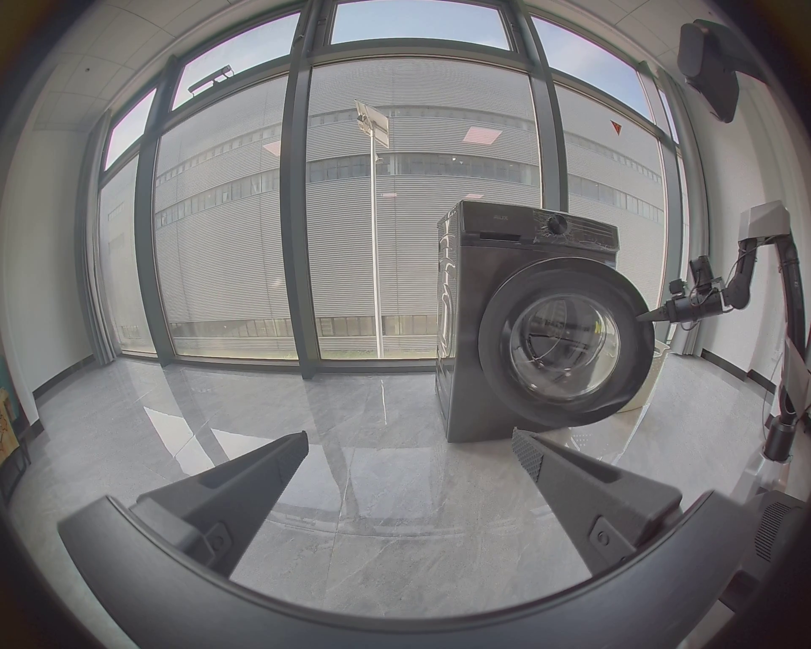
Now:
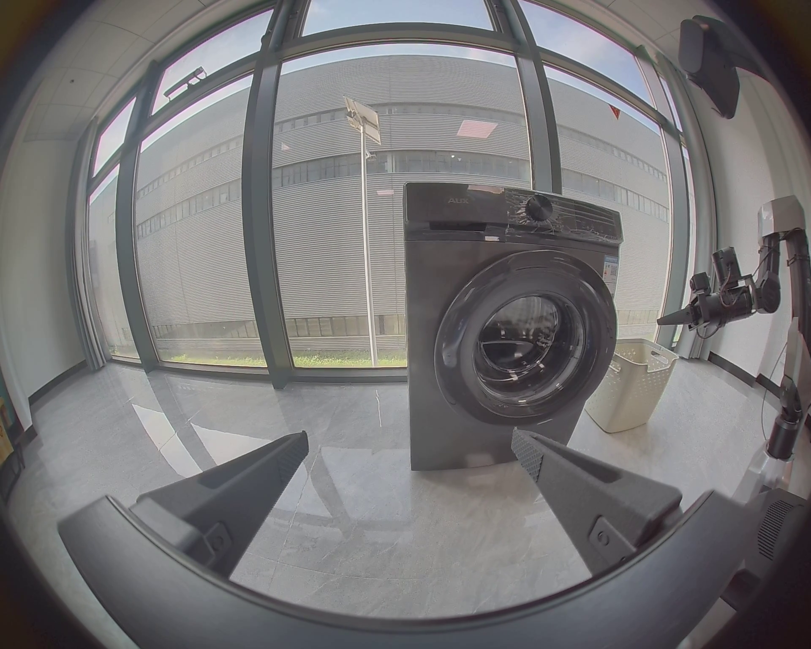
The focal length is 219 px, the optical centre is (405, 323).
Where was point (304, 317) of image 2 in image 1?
[334, 310]
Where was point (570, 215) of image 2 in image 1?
[579, 229]
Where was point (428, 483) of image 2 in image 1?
[462, 452]
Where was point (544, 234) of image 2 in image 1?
[560, 245]
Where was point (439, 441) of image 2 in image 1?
[474, 413]
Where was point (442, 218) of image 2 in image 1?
[489, 230]
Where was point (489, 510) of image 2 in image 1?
[516, 472]
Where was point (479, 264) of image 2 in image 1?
[513, 266]
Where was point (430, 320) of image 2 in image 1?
[475, 308]
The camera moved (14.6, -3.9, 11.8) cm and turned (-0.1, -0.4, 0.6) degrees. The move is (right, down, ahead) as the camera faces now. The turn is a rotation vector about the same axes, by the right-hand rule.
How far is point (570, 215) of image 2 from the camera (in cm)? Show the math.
In image 1: (579, 229)
Lens distortion: too large to triangulate
Estimated depth ≈ 40.1 cm
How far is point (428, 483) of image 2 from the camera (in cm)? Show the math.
In image 1: (462, 452)
Lens distortion: too large to triangulate
Estimated depth ≈ 61.1 cm
